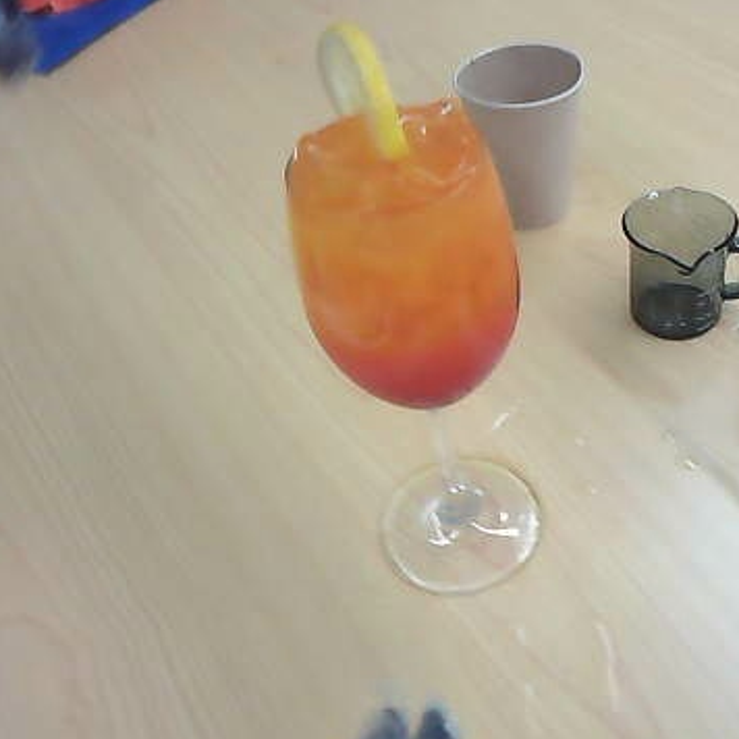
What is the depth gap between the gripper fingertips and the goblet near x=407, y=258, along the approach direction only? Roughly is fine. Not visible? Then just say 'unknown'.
20 cm.
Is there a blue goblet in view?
No.
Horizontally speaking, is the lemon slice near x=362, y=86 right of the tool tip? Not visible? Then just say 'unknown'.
No.
